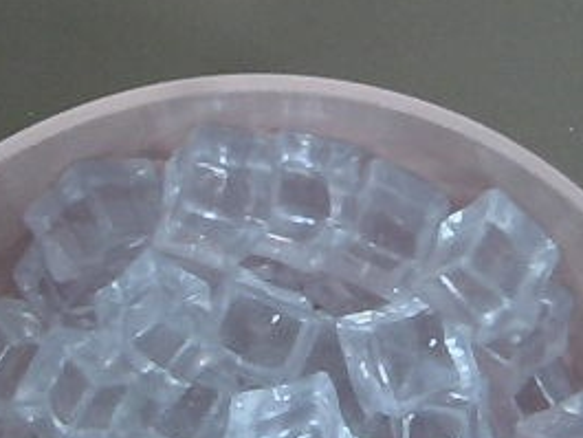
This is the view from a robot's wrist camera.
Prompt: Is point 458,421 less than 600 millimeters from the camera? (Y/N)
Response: Y

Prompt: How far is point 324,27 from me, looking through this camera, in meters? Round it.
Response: 0.28 meters

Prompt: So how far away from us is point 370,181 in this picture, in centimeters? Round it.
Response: 23 centimeters

